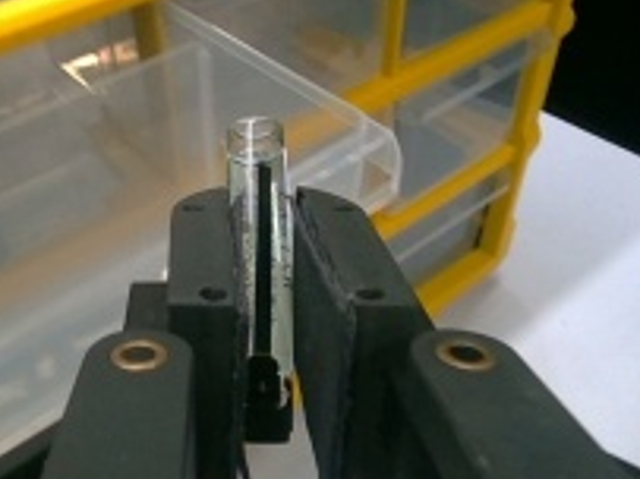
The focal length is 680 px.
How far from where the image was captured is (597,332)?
1.659 feet

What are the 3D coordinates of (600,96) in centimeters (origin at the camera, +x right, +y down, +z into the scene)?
(50.1, -26.4, 134.5)

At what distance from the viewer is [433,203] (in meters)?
0.424

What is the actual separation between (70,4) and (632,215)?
0.519 meters

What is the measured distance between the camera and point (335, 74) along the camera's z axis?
1.008ft

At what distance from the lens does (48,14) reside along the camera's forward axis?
0.184 meters

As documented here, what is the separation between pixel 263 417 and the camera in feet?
0.306

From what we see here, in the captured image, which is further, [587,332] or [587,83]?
[587,83]

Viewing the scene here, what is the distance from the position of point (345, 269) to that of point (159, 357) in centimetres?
2.6

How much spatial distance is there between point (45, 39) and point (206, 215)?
5.32 inches

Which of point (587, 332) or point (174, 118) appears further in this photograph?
point (587, 332)

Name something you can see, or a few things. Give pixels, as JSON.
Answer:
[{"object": "small clear glass vial", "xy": [256, 234]}]

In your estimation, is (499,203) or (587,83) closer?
(499,203)

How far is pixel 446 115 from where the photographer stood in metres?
0.390

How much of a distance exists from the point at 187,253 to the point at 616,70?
1367 mm

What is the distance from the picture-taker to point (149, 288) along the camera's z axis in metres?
0.090

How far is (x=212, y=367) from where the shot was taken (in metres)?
0.080

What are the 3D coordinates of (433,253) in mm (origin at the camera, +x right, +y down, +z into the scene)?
(73, 9, 480)
